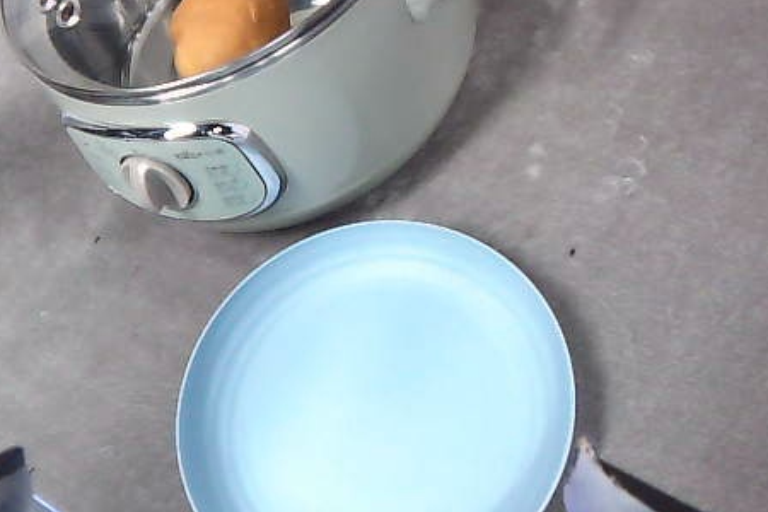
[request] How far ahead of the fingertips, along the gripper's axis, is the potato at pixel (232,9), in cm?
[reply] 32.2 centimetres
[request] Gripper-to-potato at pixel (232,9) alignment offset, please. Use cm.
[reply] left by 3.5 centimetres, up by 7.8 centimetres
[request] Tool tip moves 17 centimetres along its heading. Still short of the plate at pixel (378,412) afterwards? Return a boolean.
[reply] true
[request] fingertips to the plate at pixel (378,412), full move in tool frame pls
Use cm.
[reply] right by 4.0 centimetres, down by 11.4 centimetres, forward by 23.5 centimetres
